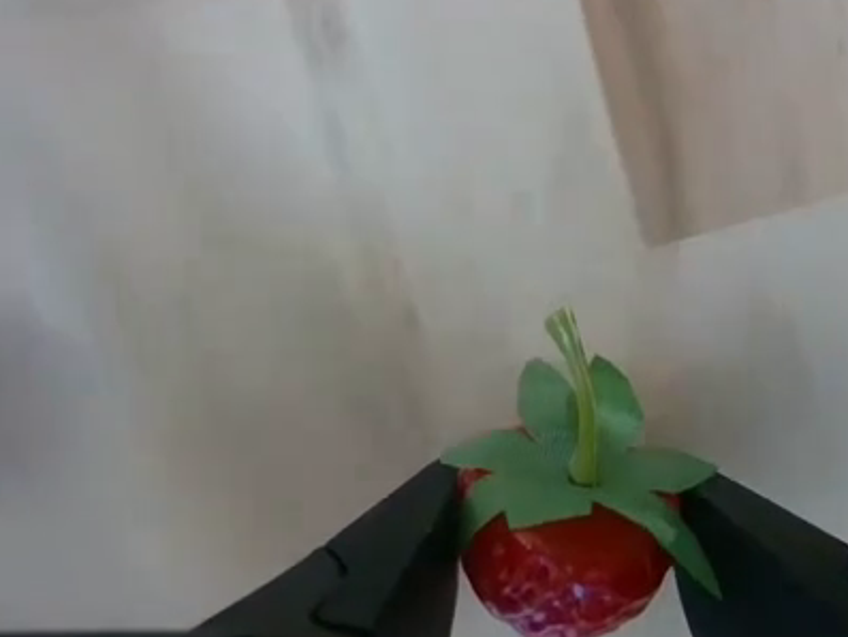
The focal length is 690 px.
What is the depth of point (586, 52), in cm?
10.6
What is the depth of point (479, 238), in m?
0.106
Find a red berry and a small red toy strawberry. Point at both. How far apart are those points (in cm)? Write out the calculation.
Red berry: pixel (567, 576), depth ≈ 8.7 cm
Small red toy strawberry: pixel (577, 533), depth ≈ 8.9 cm
Offset across the image ≈ 0.5 cm
Depth offset = 8.9 - 8.7 = 0.2 cm
Straight-line distance = √(offset across the image² + depth offset²) = √(0.5² + 0.2²) = 0.5 cm
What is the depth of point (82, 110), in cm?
9.7
